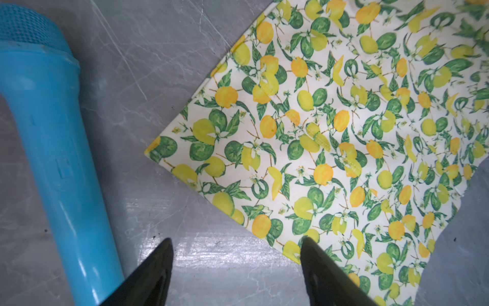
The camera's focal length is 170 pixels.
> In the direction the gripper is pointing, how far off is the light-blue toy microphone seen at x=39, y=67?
63 millimetres
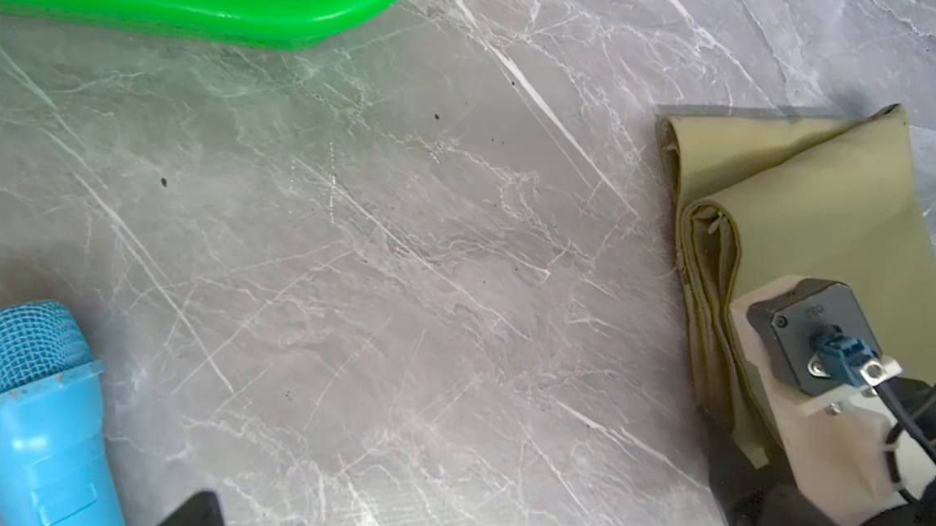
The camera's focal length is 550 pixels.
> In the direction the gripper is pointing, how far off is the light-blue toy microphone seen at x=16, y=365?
92 millimetres
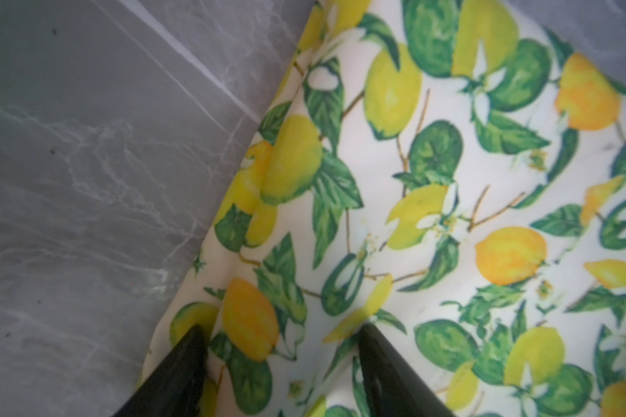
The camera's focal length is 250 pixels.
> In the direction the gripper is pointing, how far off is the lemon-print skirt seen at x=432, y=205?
5 millimetres
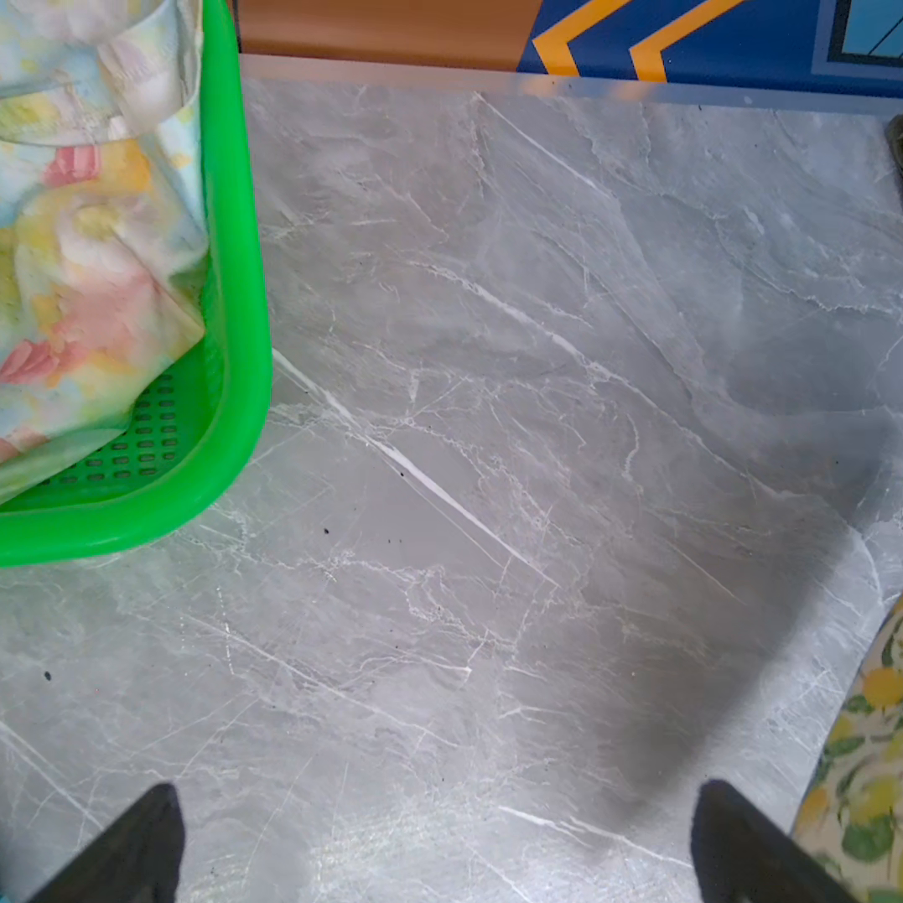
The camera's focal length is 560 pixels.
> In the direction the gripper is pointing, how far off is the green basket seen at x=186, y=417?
214 millimetres
